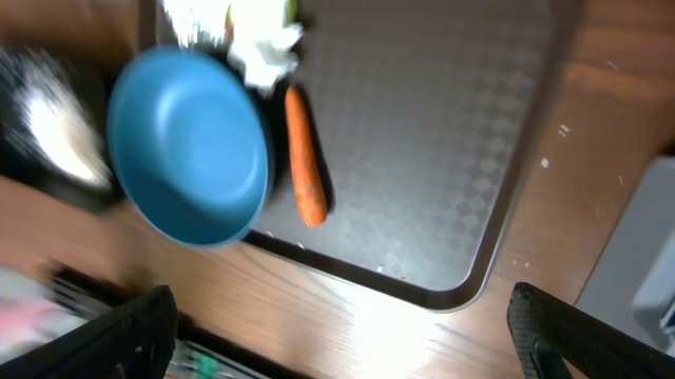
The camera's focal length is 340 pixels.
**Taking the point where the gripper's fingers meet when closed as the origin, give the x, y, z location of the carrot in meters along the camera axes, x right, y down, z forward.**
(-0.023, -0.025, 0.236)

